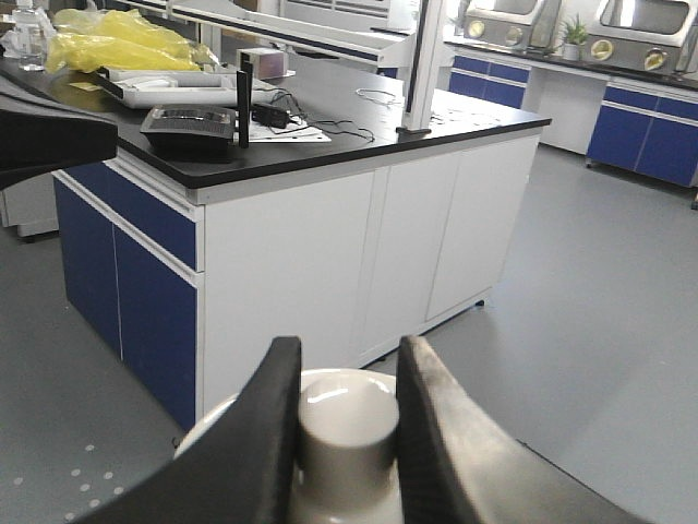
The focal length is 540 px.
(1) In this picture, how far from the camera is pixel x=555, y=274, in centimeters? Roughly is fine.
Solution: 264 cm
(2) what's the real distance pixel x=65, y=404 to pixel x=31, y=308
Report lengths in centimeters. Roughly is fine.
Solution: 57 cm
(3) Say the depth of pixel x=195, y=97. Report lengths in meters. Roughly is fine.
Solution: 1.48 m
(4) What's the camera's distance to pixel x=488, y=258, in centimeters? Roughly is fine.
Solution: 212 cm
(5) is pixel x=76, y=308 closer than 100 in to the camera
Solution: Yes
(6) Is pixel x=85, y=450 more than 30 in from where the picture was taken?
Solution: Yes
